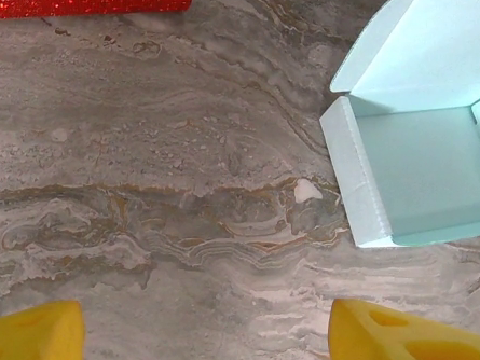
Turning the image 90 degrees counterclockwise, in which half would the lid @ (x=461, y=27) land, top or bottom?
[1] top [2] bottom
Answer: 1
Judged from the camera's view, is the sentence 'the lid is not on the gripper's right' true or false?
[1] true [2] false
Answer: 2
